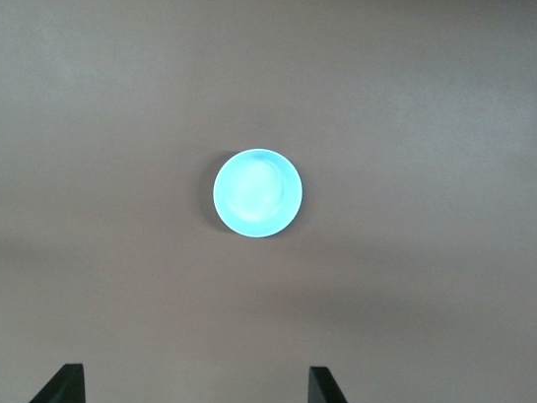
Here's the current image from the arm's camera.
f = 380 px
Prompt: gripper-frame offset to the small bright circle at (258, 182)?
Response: Right by 6.3 cm, up by 9.1 cm, forward by 39.9 cm.

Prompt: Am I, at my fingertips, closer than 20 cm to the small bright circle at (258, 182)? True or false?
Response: False.

